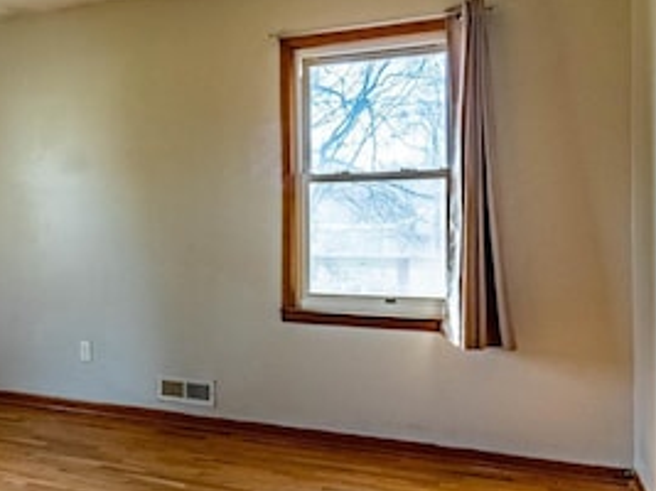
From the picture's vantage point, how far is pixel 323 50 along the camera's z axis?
4.27 m

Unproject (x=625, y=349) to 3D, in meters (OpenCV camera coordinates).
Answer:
(1.32, 0.48, 3.89)

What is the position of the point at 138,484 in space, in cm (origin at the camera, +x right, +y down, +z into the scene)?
(-89, 112, 336)

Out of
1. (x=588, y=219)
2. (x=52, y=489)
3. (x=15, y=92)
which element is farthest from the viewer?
(x=15, y=92)

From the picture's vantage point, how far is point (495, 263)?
3.85m

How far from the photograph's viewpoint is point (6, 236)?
477 centimetres

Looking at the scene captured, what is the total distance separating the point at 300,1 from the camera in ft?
13.9

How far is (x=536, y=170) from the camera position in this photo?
13.0ft

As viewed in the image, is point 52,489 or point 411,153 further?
point 411,153

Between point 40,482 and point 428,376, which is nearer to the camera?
point 40,482

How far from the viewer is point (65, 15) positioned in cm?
460

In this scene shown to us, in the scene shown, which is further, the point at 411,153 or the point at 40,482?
the point at 411,153

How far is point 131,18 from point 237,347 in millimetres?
2155

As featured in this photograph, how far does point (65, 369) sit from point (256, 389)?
1.34 meters

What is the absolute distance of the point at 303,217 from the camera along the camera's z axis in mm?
4334

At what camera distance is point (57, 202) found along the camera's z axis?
4.67 m

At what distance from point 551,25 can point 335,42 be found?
1.06 meters

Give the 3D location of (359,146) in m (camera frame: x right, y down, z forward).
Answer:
(0.14, -0.55, 4.26)

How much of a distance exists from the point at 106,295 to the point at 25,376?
0.89 m

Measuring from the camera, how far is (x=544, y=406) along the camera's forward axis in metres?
3.99

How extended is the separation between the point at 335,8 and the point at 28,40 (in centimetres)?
209

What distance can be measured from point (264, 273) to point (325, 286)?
1.16 ft

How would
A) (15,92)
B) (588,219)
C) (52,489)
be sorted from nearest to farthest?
(52,489) < (588,219) < (15,92)
